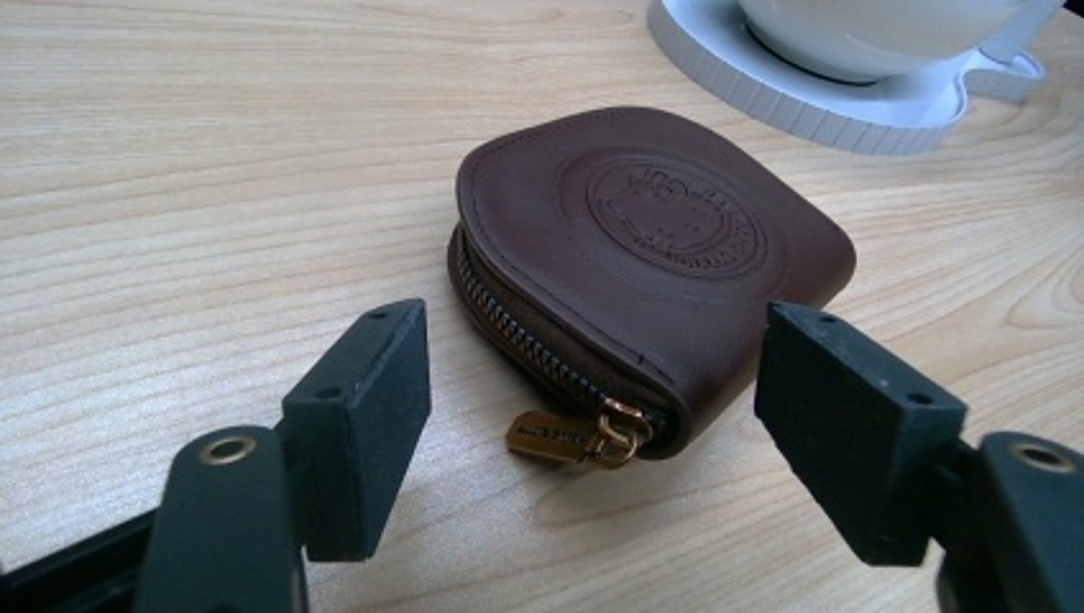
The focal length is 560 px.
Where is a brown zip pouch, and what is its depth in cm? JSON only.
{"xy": [635, 236], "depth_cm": 13.3}
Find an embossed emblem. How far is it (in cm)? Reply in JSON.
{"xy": [663, 210], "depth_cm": 14.4}
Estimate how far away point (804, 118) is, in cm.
24.1
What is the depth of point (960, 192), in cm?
24.6
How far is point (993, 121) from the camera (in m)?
0.308
